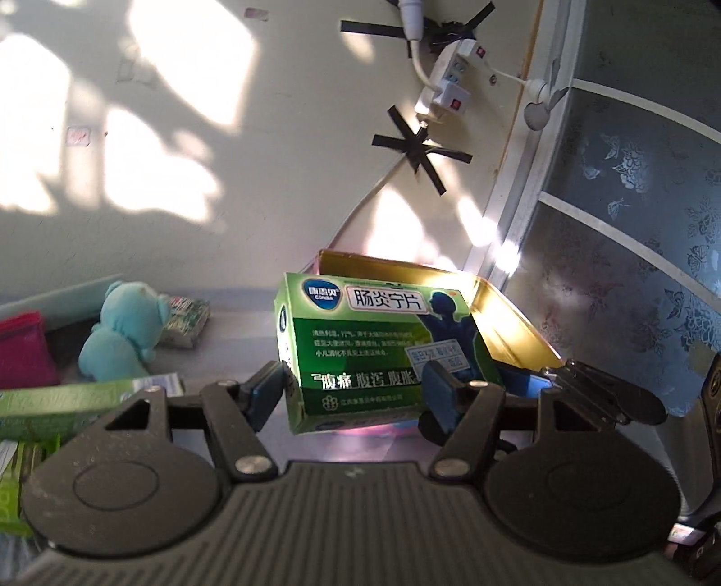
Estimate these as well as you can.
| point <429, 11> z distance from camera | 39 cm |
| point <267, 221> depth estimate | 46 cm |
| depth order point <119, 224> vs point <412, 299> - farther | Point <119, 224> |
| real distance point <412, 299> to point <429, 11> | 50 cm |
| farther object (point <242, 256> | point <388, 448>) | Point <242, 256> |
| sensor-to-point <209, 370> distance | 31 cm |
